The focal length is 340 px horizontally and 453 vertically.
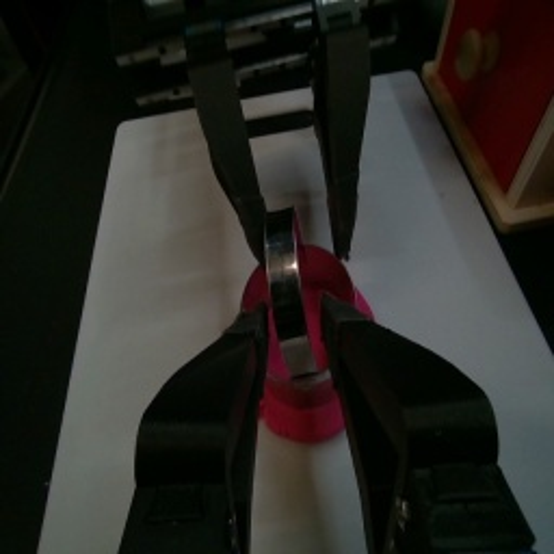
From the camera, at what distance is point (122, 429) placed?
189mm

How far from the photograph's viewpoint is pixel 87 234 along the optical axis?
0.880ft

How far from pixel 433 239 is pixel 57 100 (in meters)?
0.401

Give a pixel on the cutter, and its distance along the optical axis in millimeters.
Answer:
[284,271], 127 millimeters

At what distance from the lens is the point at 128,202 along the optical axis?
0.921ft

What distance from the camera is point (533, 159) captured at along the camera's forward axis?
209 millimetres

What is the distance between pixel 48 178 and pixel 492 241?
36.7 cm

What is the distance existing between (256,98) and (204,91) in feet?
0.632

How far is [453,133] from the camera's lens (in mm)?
270

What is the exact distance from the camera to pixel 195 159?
11.75 inches

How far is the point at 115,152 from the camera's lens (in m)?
0.317

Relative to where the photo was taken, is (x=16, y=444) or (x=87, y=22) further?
(x=87, y=22)

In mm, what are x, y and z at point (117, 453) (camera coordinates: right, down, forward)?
(-86, 72, 183)

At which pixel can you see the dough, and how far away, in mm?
[301, 407], 171 mm

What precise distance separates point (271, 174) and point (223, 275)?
84 mm

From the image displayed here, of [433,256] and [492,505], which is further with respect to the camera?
[433,256]

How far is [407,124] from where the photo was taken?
29.3 centimetres

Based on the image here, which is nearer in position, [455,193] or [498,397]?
[498,397]

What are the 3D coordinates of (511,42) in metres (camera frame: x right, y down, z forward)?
(0.149, -0.111, 0.212)
